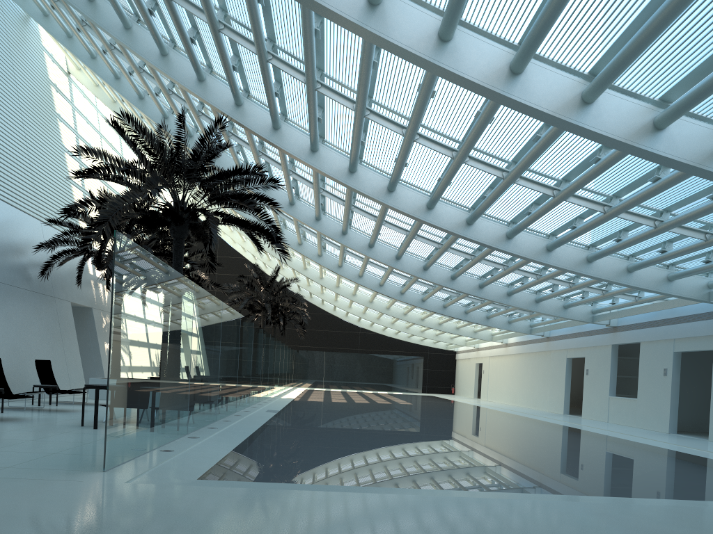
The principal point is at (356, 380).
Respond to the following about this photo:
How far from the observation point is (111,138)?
2963cm

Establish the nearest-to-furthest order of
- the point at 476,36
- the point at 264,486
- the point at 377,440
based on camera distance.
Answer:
the point at 264,486 < the point at 476,36 < the point at 377,440

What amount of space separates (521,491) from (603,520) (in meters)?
1.50

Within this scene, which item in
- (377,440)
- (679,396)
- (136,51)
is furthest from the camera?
(679,396)

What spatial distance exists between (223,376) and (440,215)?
612 centimetres

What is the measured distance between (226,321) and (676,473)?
962 cm

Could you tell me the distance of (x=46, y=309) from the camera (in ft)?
63.0

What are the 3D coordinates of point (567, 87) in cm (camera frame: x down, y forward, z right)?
(-358, 744, 258)

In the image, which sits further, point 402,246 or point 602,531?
point 402,246

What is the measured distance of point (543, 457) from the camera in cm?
1035

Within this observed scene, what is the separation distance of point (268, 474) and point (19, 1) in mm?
19847

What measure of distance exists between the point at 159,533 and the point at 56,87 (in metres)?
24.8

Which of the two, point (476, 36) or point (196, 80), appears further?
point (196, 80)

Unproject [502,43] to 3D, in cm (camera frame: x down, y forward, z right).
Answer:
(-419, 755, 181)

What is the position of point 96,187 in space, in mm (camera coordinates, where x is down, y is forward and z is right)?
(-8258, 26017, -11146)

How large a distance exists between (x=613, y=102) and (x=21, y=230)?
17.3m

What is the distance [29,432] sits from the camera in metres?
9.82

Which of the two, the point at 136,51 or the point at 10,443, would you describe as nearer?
the point at 10,443

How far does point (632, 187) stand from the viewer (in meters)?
10.2

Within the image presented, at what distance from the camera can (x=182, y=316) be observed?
9.81 m

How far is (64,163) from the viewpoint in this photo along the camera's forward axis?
74.8 feet

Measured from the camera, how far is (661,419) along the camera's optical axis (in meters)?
17.1

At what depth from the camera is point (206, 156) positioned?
13123 mm
